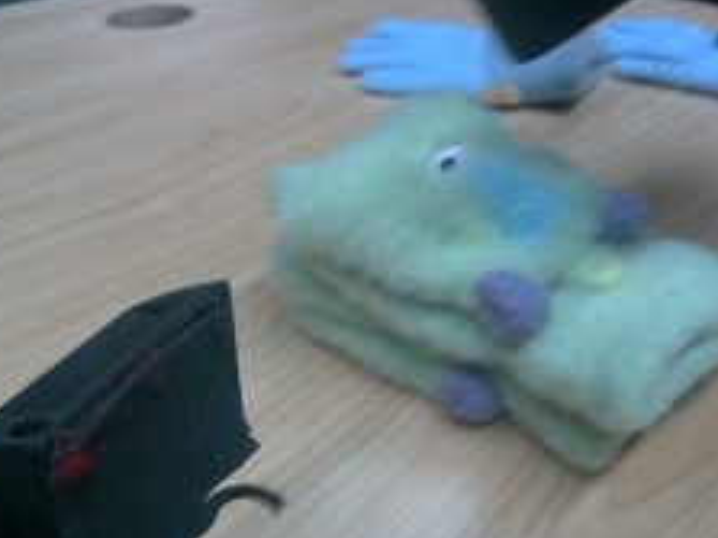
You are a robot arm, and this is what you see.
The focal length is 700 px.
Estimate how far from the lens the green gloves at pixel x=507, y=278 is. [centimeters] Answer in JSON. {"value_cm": 14.8}
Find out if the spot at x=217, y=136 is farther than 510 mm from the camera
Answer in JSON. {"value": false}
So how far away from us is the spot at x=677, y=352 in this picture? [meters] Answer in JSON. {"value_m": 0.141}
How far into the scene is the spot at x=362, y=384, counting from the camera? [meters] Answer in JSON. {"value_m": 0.180}
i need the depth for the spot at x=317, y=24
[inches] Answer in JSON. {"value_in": 16.7}
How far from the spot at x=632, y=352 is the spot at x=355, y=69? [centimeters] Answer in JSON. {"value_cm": 24.8}
